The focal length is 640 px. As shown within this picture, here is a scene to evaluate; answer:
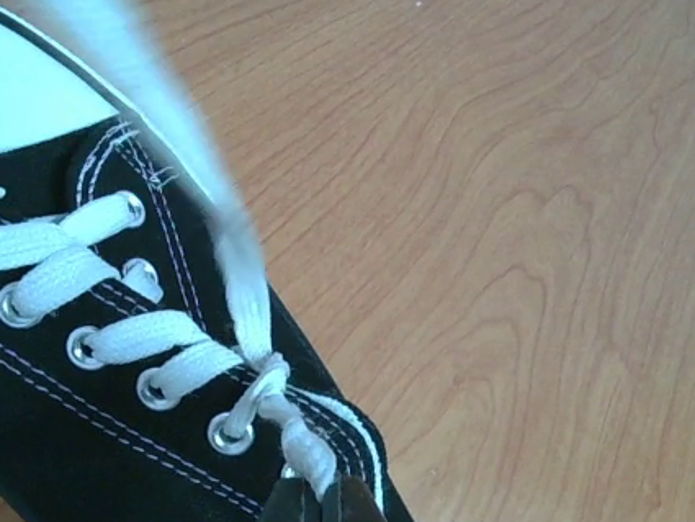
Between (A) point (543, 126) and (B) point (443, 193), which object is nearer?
(B) point (443, 193)

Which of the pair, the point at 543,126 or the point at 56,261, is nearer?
the point at 56,261

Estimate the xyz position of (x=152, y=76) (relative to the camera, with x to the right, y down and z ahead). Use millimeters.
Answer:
(-65, -62, 213)

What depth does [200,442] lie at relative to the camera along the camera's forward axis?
130 mm

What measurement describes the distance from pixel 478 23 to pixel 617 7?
13.4 cm

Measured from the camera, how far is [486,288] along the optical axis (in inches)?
9.72

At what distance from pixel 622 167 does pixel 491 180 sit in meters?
0.094

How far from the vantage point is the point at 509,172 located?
283mm

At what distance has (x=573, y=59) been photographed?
1.143 feet

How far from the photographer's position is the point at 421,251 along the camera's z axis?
23.9 cm

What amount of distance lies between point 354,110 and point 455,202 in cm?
5.4

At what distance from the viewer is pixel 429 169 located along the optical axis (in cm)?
25.9

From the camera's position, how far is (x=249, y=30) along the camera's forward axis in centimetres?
24.3

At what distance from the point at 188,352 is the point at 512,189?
0.620ft

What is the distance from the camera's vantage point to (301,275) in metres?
0.209

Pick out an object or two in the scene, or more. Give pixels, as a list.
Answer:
- white flat lace (264, 383)

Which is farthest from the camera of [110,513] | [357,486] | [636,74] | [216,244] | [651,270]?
[636,74]

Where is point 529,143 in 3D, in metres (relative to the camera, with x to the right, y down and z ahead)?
(0.082, -0.053, 0.298)
